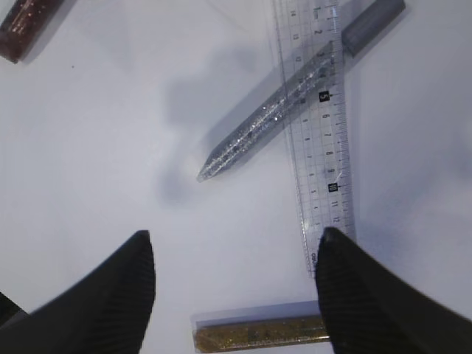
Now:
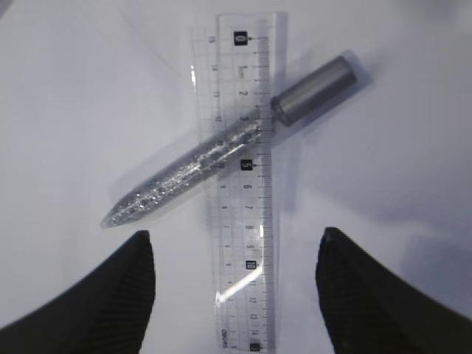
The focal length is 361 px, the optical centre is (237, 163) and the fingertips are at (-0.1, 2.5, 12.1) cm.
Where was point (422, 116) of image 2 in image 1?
out of view
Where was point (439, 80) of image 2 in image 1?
out of view
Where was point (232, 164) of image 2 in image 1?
[312, 98]
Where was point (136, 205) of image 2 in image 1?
[228, 153]
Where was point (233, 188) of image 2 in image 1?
[313, 120]
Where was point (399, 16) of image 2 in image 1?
out of view
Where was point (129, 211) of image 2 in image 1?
[222, 160]
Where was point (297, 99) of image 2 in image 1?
[360, 30]
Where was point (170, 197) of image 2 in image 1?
[259, 140]
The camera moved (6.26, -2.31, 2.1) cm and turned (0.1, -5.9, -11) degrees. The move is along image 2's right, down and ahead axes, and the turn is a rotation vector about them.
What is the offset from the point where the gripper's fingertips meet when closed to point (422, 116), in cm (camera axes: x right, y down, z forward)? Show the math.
In image 1: out of view, so can't triangulate
Estimated depth ≈ 14.5 cm
Right of the camera ≈ 7.3 cm
Down from the camera ≈ -1.8 cm
Offset = (right, down, depth) - fingertips = (7.3, -1.8, 14.5) - (-0.1, 2.5, 12.1) = (7.4, -4.3, 2.4) cm
Between the fingers? no
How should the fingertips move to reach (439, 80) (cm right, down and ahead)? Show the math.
In image 1: out of view, so can't triangulate
Estimated depth ≈ 14.1 cm
Right of the camera = (x - centre x) * depth / focal length = (439 - 237) * 14.1 / 361 = 7.9 cm
Down from the camera = (y - centre y) * depth / focal length = (80 - 163) * 14.1 / 361 = -3.2 cm
Offset = (right, down, depth) - fingertips = (7.9, -3.2, 14.1) - (-0.1, 2.5, 12.1) = (8.0, -5.7, 2.0) cm
Between the fingers? no
